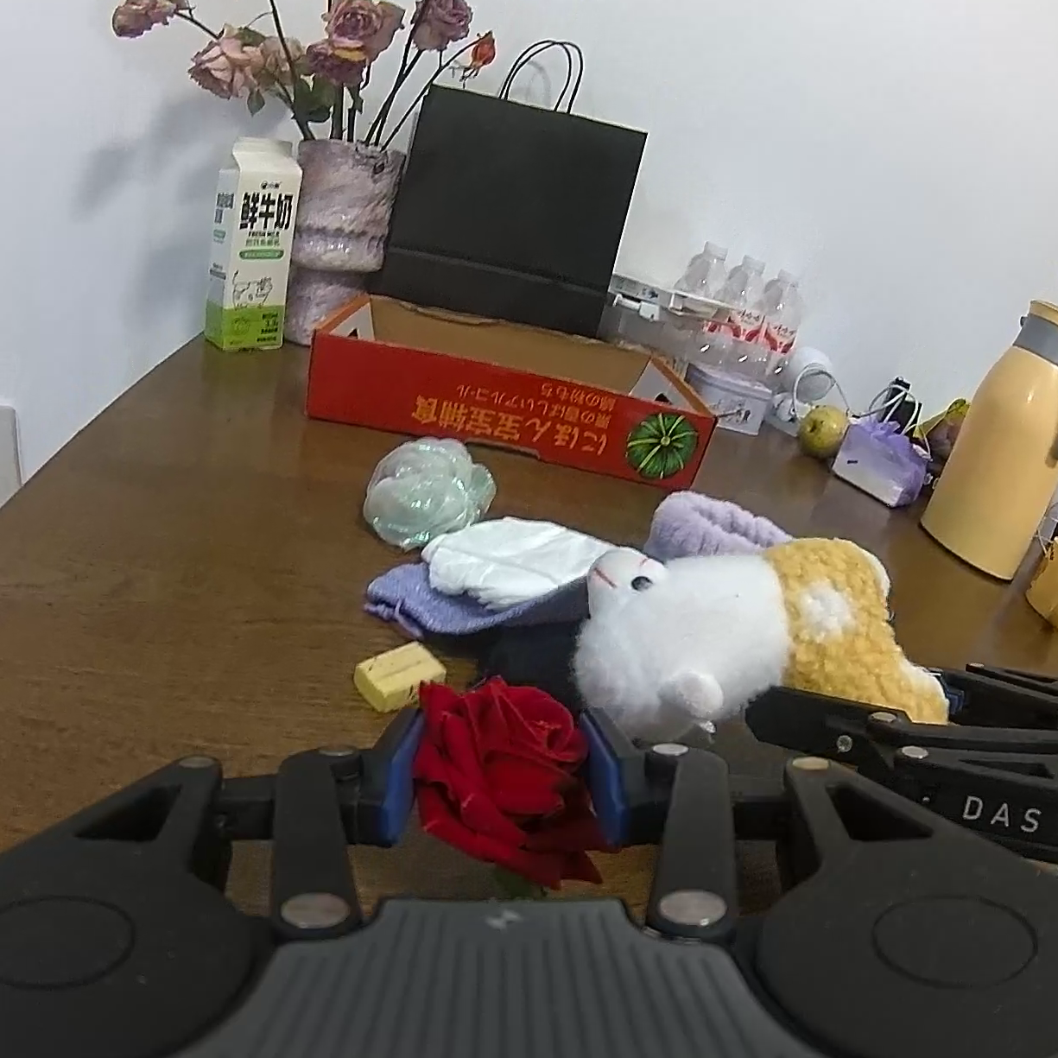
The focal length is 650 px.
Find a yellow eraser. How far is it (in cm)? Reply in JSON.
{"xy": [387, 681], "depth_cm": 24.5}
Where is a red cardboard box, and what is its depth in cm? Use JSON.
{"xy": [391, 364], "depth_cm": 46.6}
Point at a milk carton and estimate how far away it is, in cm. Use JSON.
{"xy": [257, 189], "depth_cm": 53.6}
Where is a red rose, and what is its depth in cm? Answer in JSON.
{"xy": [497, 763], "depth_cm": 13.4}
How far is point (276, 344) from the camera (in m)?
0.652
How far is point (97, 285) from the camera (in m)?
0.687
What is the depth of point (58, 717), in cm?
19.5
